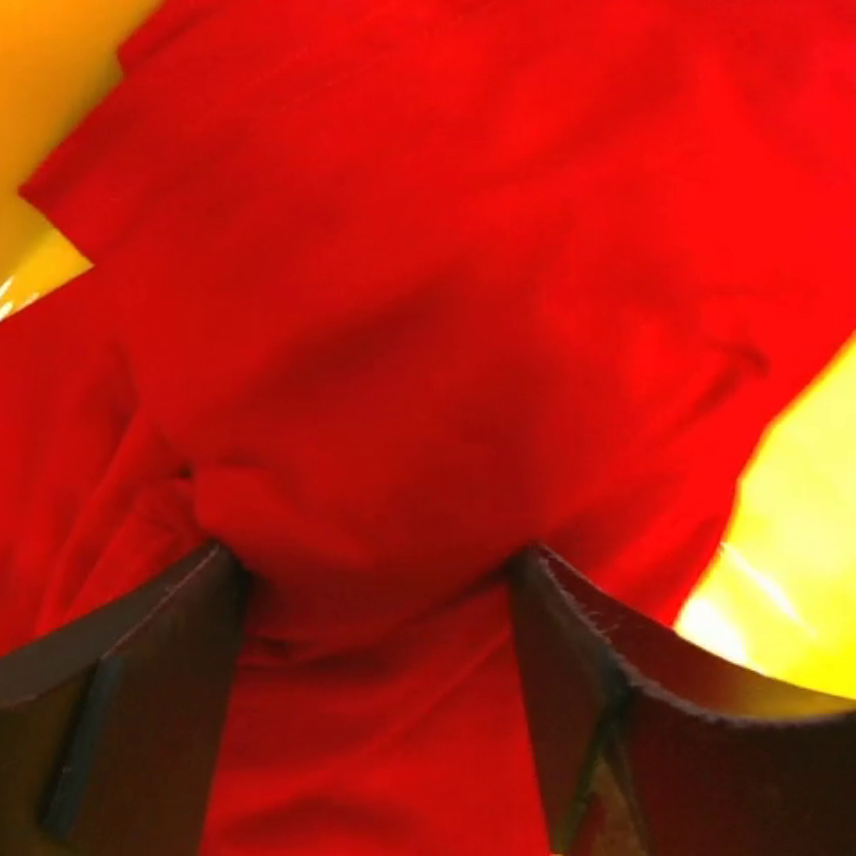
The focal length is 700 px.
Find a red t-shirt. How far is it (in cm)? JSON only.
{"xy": [419, 321], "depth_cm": 13.1}
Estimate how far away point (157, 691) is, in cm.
9.1
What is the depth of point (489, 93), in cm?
13.3
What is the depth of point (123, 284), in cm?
14.3
